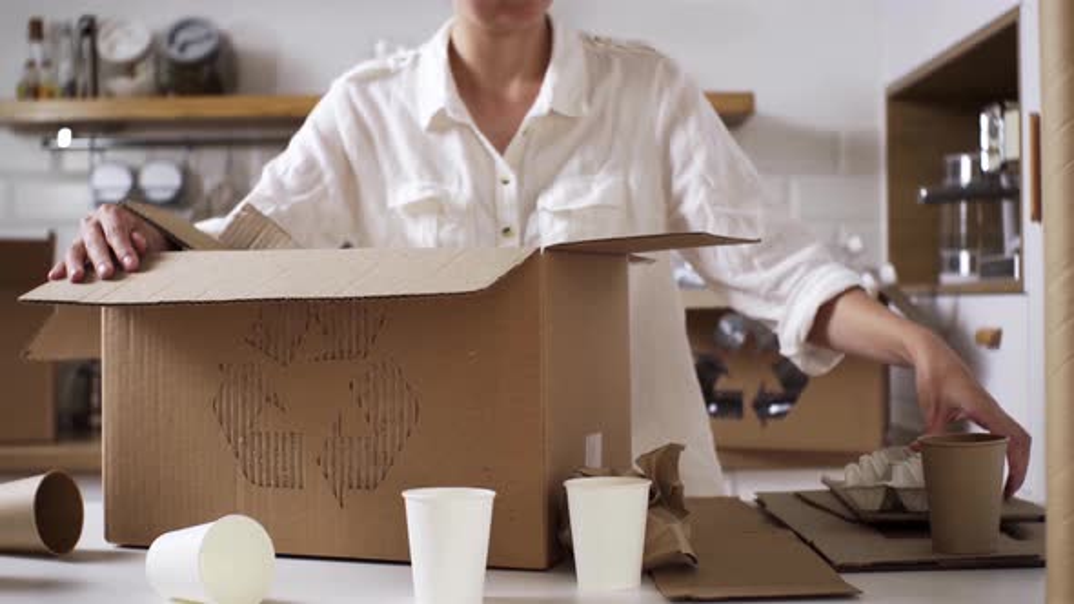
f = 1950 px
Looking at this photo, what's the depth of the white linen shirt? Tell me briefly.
Approximately 230 cm.
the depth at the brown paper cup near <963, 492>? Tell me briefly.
160 cm from the camera.
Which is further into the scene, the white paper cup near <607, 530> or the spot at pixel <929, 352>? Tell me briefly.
The spot at pixel <929, 352>.
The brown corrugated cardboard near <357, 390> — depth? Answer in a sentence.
That's 162 cm.
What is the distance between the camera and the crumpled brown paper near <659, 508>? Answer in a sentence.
The camera is 159 cm from the crumpled brown paper near <659, 508>.
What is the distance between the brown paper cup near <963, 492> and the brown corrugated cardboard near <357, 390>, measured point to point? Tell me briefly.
Looks like 51 cm.
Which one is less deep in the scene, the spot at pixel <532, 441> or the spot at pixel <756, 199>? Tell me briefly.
Going with the spot at pixel <532, 441>.
